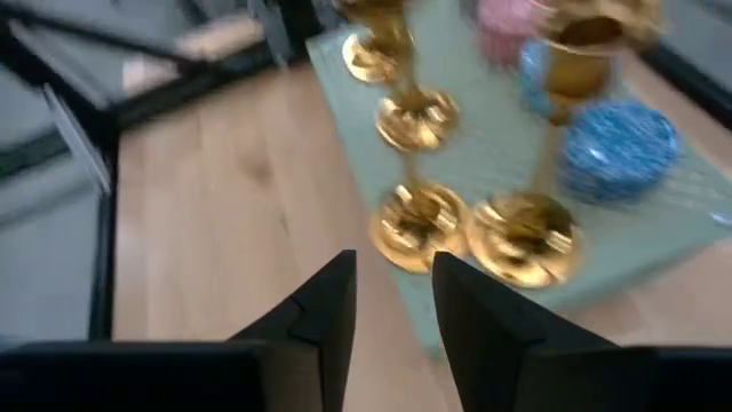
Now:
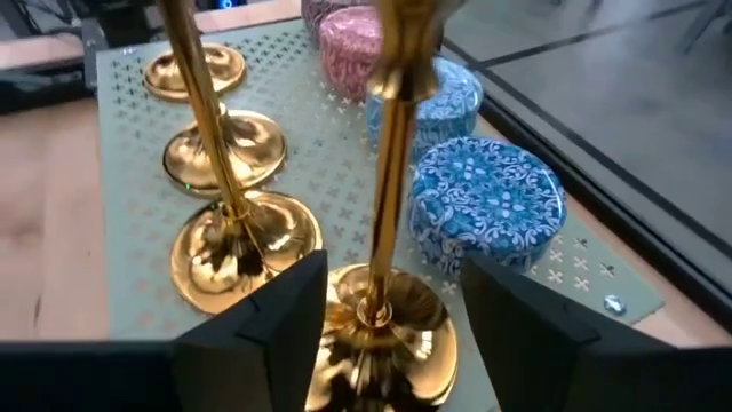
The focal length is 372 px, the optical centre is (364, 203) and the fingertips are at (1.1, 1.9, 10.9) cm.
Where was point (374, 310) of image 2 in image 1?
[532, 219]
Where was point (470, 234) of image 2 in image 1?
[601, 172]
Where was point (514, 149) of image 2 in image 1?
[646, 109]
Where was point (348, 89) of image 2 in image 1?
[505, 59]
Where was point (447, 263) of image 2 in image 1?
[583, 190]
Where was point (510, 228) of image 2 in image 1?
[631, 167]
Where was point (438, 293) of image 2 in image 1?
[572, 211]
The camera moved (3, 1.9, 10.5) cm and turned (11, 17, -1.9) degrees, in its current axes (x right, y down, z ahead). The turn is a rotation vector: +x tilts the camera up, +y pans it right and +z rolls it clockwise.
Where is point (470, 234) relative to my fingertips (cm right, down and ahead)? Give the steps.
Match in image 1: (601, 172)
Lens distortion: small, but the shift is too small to rely on once the turn is undone
Estimated depth ≈ 13.3 cm
Right of the camera = (x - centre x) · depth / focal length = (470 - 364) · 13.3 / 372 = 3.8 cm
Down from the camera = (y - centre y) · depth / focal length = (234 - 203) · 13.3 / 372 = 1.1 cm
From the fingertips = (right, down, depth) - fingertips = (3.8, 1.1, 13.3) - (1.1, 1.9, 10.9) = (2.7, -0.8, 2.4) cm
Between the fingers? no
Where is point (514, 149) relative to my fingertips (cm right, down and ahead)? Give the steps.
Match in image 1: (646, 109)
Lens distortion: small
Corrected for the turn = (646, 109) rotated by (-11, -17, 1.9) degrees = (497, 197)
Disparity in y = 197 - 149 = 48 px
Pixels from centre = 197 - 203 = -6 px
Depth = (focal length · move down - pixels from centre · move ahead) / disparity = (372 · 1.9 - (-6) · 10.5) / 48 = (706.8 - (-63)) / 48 = 769.8 / 48 = 16.0 cm
Right of the camera = (x - centre x) · depth / focal length = (514 - 364) · 16.0 / 372 = 6.5 cm
Down from the camera = (y - centre y) · depth / focal length = (149 - 203) · 16.0 / 372 = -2.3 cm
From the fingertips = (right, down, depth) - fingertips = (6.5, -2.3, 16.0) - (1.1, 1.9, 10.9) = (5.4, -4.2, 5.1) cm
Between the fingers? no
